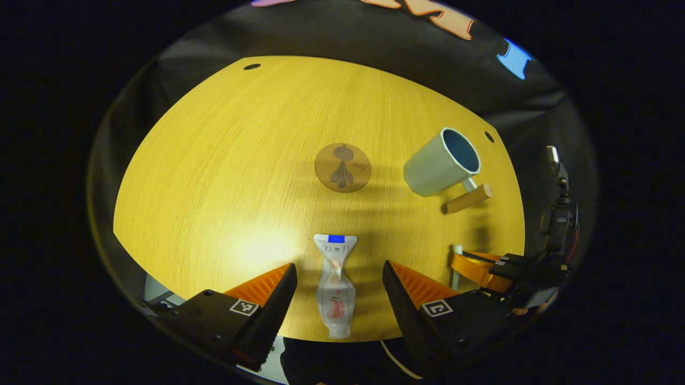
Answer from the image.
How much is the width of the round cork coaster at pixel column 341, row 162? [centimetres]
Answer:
My estimate is 8.2 centimetres.
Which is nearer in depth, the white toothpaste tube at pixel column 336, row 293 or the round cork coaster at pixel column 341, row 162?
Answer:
The white toothpaste tube, I think.
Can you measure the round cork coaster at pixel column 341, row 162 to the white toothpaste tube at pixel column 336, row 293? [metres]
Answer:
~0.191 metres
